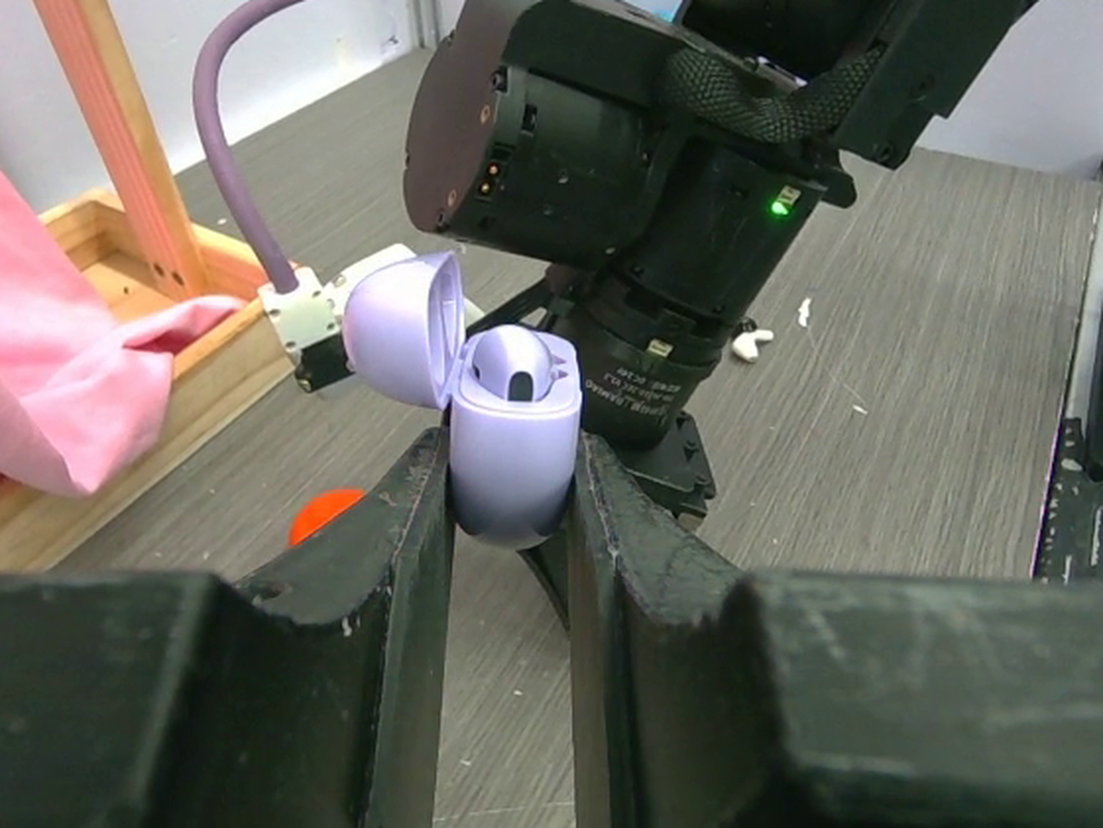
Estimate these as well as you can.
Q1. When the lid is dragged toward the photo's centre, which side of it leads, left or right?
A1. right

Q2. For a narrow frame that holds only half the photo, left or right, which half should go in so the lid is excluded?
A2. right

